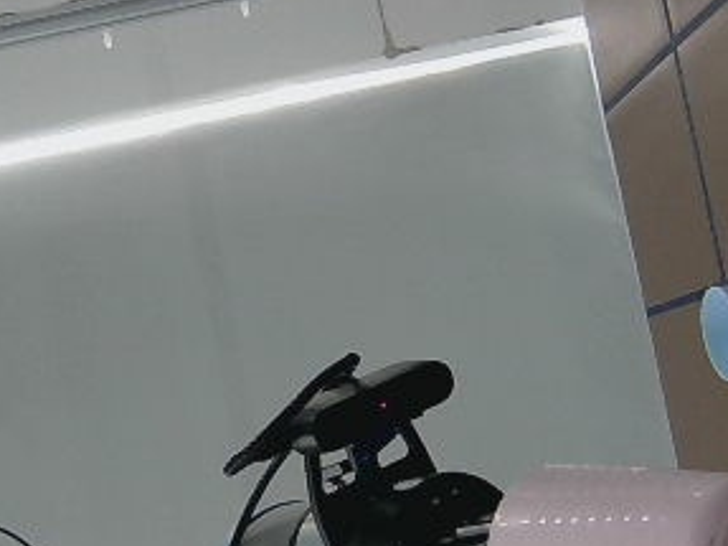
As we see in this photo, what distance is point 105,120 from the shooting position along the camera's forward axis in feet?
7.329

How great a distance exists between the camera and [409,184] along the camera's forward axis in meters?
2.238

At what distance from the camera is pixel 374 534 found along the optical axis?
0.584 meters

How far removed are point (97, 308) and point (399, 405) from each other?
1.664 m

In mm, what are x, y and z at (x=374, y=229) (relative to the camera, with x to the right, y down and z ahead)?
(17, -79, 2225)

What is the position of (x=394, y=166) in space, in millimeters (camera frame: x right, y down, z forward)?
(54, -195, 2241)

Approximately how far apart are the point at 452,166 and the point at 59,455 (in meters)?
0.908

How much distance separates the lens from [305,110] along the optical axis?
7.370 ft

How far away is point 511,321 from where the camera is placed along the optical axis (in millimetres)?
2214

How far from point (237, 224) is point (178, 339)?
0.787 ft

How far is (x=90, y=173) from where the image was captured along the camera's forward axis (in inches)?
87.34

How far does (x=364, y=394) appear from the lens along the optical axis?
60.4 cm

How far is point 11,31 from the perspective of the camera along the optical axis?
56.72 inches

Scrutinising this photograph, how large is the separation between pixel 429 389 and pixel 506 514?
0.109 m

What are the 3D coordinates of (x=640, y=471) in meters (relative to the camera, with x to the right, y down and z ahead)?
(0.119, 0.086, 0.523)

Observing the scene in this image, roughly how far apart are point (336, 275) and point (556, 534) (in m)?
1.722

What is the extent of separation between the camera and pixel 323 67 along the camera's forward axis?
88.93 inches

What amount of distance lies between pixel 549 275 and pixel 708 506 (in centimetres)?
176.5
